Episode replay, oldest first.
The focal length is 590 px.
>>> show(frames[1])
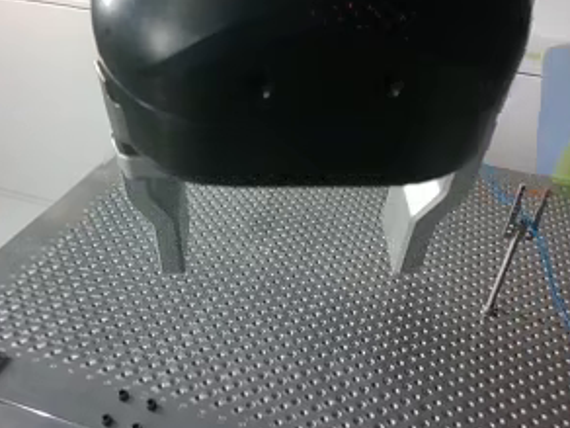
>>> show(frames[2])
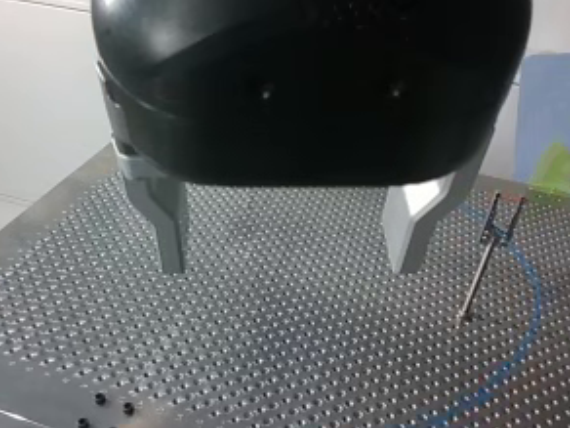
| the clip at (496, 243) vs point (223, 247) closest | the clip at (496, 243) |
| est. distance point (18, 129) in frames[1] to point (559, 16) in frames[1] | 62 inches |
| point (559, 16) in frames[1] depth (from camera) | 45 inches |
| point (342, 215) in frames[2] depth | 35 inches |
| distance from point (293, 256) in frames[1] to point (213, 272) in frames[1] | 4 inches |
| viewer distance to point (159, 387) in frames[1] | 22 inches |
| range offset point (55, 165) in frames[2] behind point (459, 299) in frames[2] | 45 inches |
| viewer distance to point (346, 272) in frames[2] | 30 inches |
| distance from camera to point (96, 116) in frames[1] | 71 inches |
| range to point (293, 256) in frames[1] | 30 inches |
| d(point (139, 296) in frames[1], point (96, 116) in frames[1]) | 49 inches |
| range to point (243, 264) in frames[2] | 30 inches |
